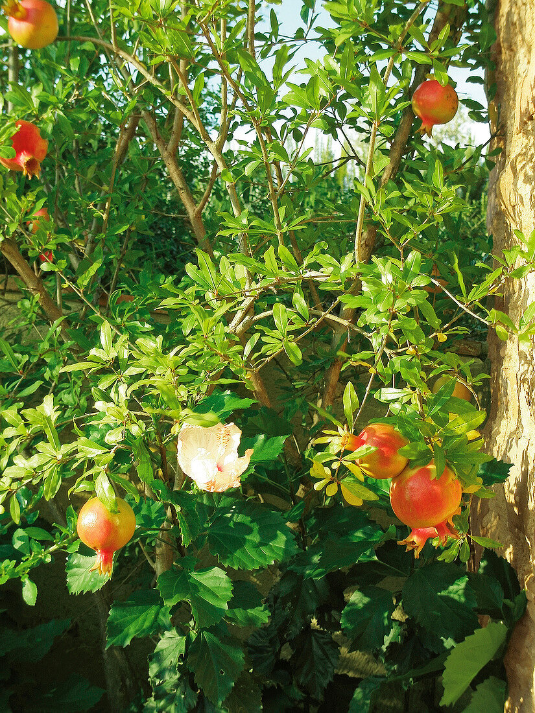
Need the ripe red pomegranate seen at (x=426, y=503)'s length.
around 3.7 inches
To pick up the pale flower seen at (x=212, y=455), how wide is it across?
around 3.1 inches
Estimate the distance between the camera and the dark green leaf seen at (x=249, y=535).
around 35.4 inches
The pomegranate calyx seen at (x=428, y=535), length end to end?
around 2.5 inches
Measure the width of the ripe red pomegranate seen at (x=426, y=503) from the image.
around 2.6 inches
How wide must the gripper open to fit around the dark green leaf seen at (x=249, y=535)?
around 3.1 inches
